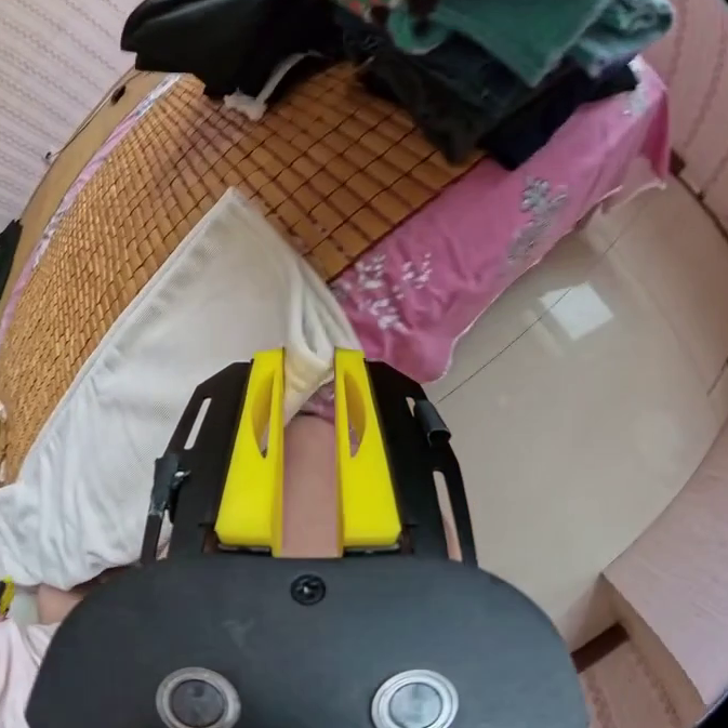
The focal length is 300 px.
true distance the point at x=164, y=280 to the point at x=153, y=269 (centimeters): 8.1
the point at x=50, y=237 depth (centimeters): 60.7
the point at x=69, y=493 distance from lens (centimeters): 33.2
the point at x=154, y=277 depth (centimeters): 34.4
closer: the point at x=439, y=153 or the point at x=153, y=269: point at x=439, y=153
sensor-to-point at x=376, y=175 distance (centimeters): 29.1
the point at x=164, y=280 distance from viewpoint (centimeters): 32.5
